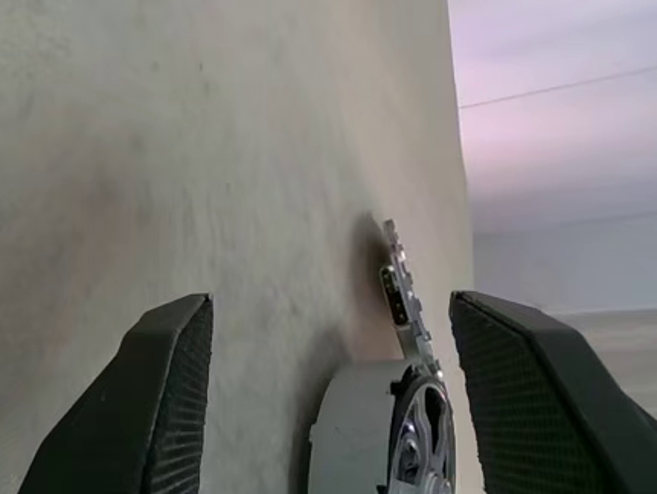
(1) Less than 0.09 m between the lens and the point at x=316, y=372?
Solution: No
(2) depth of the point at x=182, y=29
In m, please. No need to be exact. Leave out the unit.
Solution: 0.14
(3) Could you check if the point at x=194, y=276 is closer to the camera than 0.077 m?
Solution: No
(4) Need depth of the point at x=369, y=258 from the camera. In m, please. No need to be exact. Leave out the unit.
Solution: 0.26
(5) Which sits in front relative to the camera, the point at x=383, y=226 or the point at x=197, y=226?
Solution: point at x=197, y=226
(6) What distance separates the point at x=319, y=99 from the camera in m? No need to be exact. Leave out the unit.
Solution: 0.22
